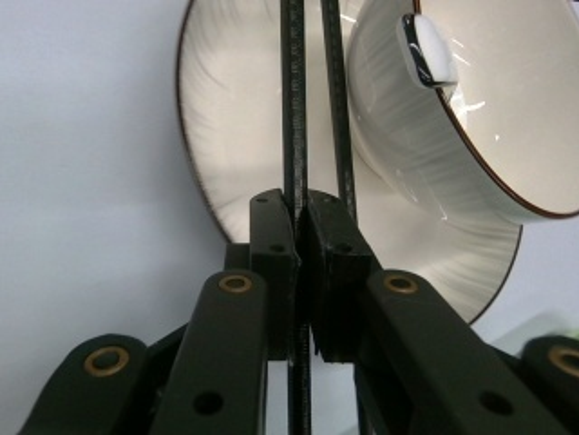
[request] is the plate at (x=239, y=118) more distant from the lens than the bowl at (x=505, y=118)
[reply] nope
[request] At what distance from the camera does pixel (x=426, y=180) appear?
[reply] 13.8 cm
[request] how much deeper in the frame is pixel (x=538, y=149) than pixel (x=46, y=138)
[reply] 5.6 cm
[request] In this image, is pixel (x=319, y=115) over 36 cm away from the camera?
[reply] nope
[request] Answer this for the image: pixel (x=134, y=38) closer to the camera than pixel (x=368, y=314)?
[reply] nope
[request] Estimate depth: pixel (x=279, y=401).
[reply] 14.7 cm
